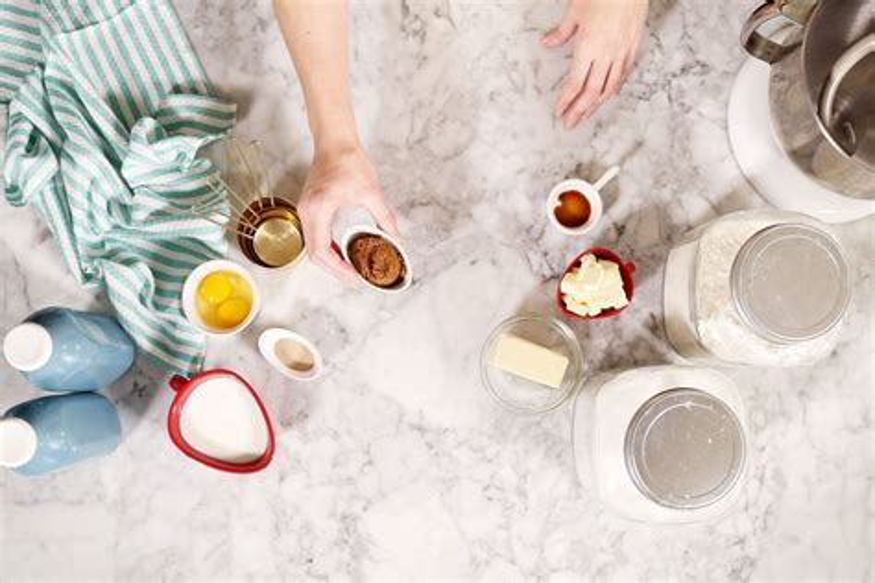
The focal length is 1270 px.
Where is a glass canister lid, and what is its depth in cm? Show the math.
Position in the image: (791, 283)
Opposite edges: (757, 233), (824, 333)
Apparent size = √((824 − 757)² + (333 − 233)²) = 120 px
Physical size ≈ 13.6 cm
Depth = focal length × physical size ÷ apparent size = 1270 × 13.6 ÷ 120 = 143.9 cm
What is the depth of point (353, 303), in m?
1.666
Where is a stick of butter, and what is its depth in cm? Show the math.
Position in the image: (528, 360)
Opposite edges: (495, 347), (563, 375)
Apparent size = √((563 − 495)² + (375 − 347)²) = 74 px
Physical size ≈ 9.2 cm
Depth = focal length × physical size ÷ apparent size = 1270 × 9.2 ÷ 74 = 157.9 cm
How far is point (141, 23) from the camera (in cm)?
166.6
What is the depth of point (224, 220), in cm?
163.2
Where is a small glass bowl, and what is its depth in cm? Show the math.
Position in the image: (527, 388)
Opposite edges: (495, 397), (573, 333)
Apparent size = √((573 − 495)² + (397 − 333)²) = 101 px
Physical size ≈ 13.0 cm
Depth = focal length × physical size ÷ apparent size = 1270 × 13.0 ÷ 101 = 163.5 cm
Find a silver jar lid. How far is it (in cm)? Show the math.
Position in the image: (685, 449)
Opposite edges: (652, 399), (719, 499)
Apparent size = √((719 − 652)² + (499 − 399)²) = 120 px
Physical size ≈ 13.5 cm
Depth = focal length × physical size ÷ apparent size = 1270 × 13.5 ÷ 120 = 142.9 cm
